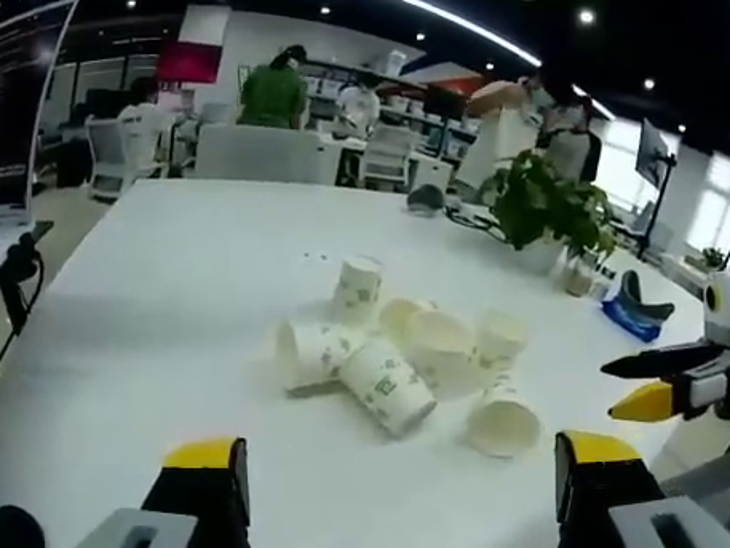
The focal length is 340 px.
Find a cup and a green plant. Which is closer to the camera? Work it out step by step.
Cup: at (376, 374), depth ≈ 32.1 cm
Green plant: at (539, 203), depth ≈ 76.7 cm
Depths: 32.1 < 76.7
Answer: cup
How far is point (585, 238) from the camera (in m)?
0.787
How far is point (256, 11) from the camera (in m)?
3.225
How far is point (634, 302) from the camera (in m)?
0.675
